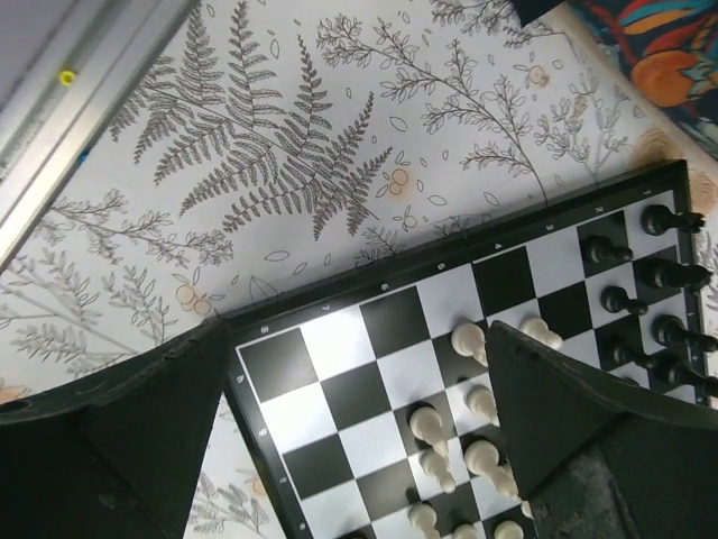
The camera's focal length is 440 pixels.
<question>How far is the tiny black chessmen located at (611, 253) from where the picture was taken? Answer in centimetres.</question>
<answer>23</answer>
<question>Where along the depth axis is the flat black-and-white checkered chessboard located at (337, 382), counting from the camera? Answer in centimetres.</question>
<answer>23</answer>
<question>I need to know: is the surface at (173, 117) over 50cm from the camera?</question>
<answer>No.</answer>
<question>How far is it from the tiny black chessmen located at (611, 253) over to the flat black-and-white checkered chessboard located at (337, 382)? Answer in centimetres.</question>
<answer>16</answer>
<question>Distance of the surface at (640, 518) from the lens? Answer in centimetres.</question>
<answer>7</answer>
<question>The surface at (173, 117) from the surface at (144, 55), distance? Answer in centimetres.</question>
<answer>3</answer>
